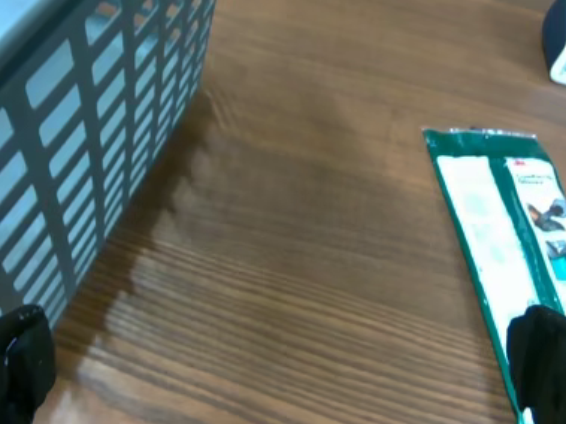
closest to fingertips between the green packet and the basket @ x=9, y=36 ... The basket
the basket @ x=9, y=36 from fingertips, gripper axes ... Left: 75 mm, up: 45 mm and forward: 61 mm
